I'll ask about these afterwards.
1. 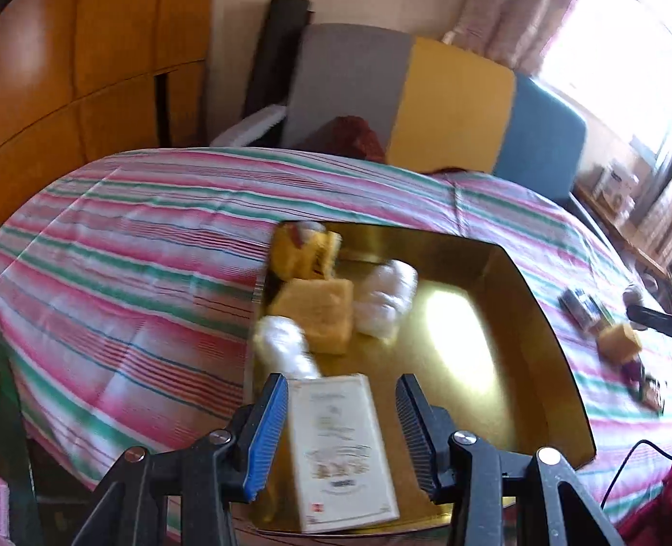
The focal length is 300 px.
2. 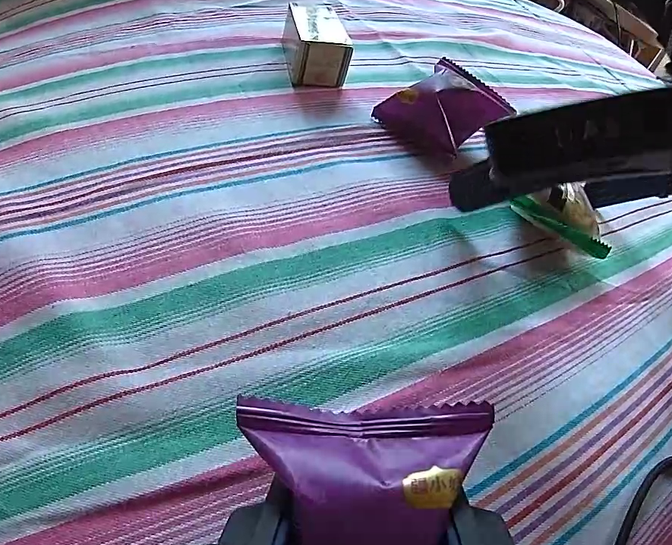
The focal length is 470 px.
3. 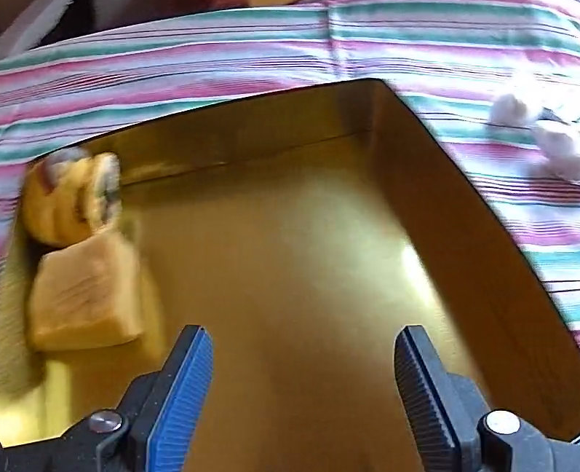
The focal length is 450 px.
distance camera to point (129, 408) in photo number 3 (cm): 8.4
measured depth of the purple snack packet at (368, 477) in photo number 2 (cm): 8.1
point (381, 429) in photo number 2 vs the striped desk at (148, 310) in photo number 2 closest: point (381, 429) in photo number 2
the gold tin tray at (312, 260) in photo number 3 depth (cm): 28.2
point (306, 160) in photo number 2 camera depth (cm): 21.4
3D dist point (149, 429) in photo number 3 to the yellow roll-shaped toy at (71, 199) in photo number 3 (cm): 22.7
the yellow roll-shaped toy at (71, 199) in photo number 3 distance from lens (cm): 26.4
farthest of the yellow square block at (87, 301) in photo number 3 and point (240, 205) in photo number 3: point (240, 205) in photo number 3
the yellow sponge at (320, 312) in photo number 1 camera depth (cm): 24.0
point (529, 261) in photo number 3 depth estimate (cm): 20.2
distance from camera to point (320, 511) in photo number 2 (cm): 8.0
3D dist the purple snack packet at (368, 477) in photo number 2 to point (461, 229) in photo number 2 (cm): 14.4
